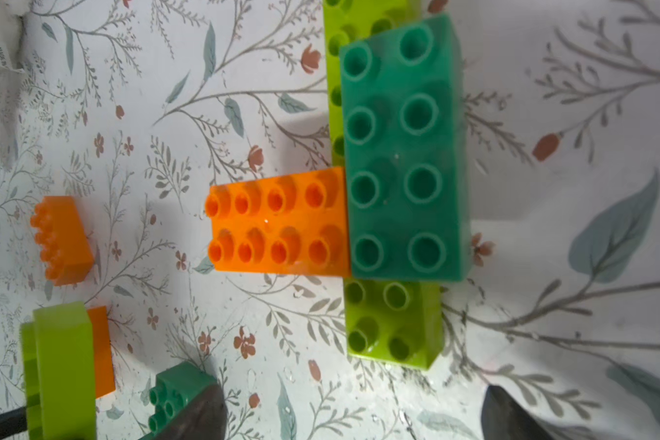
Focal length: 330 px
- If someone pokes the left side of the orange brick at (x=56, y=220) from the camera's perspective, does it slide closer or farther with respect to the lime base brick at (x=392, y=312)?
(1) closer
(2) farther
- 1
- If the lime base brick at (x=392, y=312) were perfectly sharp in this shot, would any blur on the orange brick at (x=56, y=220) come from it being in front of the focus or behind the focus?
(1) in front of the focus
(2) behind the focus
- 2
- Nudging the orange brick at (x=56, y=220) so it sits further from the image's vertical centre line means moving it which way, right or left?
(1) left
(2) right
- 1
